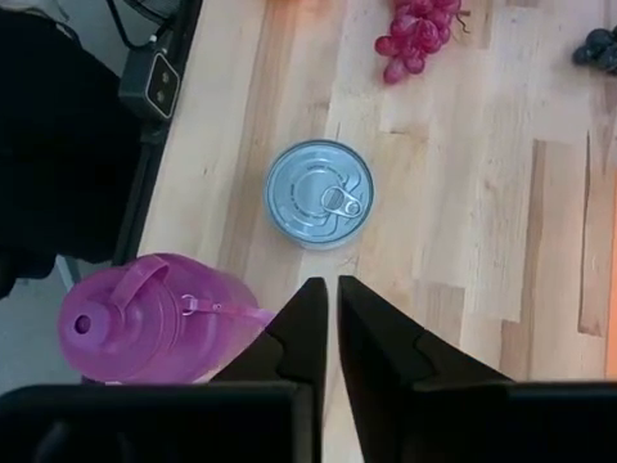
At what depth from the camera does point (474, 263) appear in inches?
13.47

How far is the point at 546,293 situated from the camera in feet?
1.10

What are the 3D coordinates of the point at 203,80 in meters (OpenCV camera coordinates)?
(-0.098, -0.141, 0.387)

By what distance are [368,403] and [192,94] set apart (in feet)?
1.19

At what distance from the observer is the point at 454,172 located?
358mm

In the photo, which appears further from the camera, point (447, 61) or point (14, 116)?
point (14, 116)

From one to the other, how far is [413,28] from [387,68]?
0.121ft

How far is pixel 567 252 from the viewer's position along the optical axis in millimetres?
340

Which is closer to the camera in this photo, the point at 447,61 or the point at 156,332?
the point at 156,332

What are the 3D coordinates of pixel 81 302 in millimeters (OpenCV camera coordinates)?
(-85, 27, 155)

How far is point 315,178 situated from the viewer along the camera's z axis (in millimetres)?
332

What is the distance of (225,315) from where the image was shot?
8.93 inches

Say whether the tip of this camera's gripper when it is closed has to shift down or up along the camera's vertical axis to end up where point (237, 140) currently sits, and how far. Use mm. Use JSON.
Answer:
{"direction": "up", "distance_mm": 99}

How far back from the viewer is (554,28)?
0.38m

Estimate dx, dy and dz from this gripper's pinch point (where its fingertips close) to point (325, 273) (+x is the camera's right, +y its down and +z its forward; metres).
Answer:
(0.006, 0.017, 0.237)

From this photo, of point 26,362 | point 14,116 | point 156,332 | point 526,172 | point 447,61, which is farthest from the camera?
point 26,362

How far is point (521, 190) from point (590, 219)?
58 mm

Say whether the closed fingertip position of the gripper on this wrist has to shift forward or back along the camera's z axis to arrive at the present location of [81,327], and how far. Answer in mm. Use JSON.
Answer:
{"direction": "forward", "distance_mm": 43}

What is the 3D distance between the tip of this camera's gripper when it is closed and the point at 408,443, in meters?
0.05

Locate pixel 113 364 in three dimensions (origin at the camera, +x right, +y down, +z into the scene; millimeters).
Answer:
(-76, 52, 162)

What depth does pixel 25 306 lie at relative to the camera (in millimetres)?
1223

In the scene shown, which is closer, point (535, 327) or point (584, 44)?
point (535, 327)

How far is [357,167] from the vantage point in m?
0.33

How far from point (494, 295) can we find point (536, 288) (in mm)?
34

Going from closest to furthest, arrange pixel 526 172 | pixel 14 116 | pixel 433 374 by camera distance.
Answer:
pixel 433 374, pixel 526 172, pixel 14 116

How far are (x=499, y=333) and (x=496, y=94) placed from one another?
0.20m

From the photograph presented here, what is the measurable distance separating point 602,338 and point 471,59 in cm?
25.6
